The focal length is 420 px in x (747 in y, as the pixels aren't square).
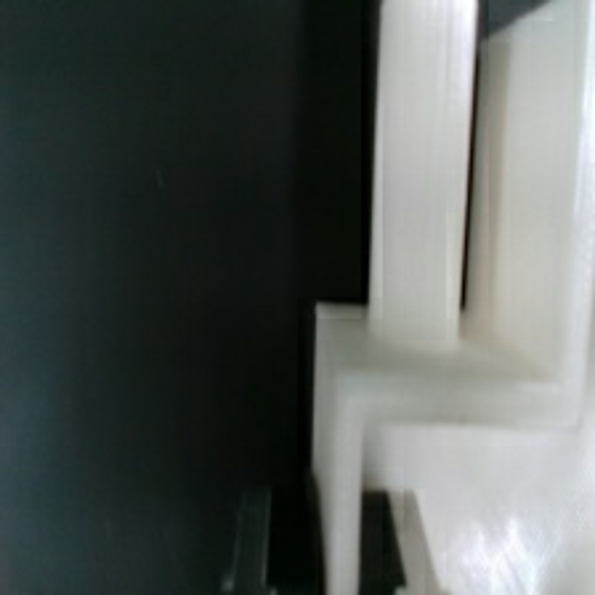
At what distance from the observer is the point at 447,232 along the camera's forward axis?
0.221 ft

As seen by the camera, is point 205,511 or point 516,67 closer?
point 516,67

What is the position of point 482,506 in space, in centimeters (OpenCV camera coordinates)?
(3.4, 2.3, 8.0)

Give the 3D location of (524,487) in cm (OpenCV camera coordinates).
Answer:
(4.2, 2.1, 8.0)

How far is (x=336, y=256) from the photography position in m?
0.09

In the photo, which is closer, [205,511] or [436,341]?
[436,341]

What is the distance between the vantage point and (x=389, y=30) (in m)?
0.06

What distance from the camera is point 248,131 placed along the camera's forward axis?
0.277 feet

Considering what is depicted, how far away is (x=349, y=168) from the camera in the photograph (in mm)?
86

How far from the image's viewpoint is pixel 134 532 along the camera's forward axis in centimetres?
9.0

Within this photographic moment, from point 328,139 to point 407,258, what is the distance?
0.085 feet

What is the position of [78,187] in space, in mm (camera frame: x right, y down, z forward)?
(-44, -12, 84)

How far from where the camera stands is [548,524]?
0.266ft

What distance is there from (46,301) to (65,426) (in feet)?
0.05

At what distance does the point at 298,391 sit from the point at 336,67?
0.04m

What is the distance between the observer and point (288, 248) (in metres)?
0.09

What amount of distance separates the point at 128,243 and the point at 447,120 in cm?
6.2

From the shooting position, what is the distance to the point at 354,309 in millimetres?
85

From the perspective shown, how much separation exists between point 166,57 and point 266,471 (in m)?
0.05
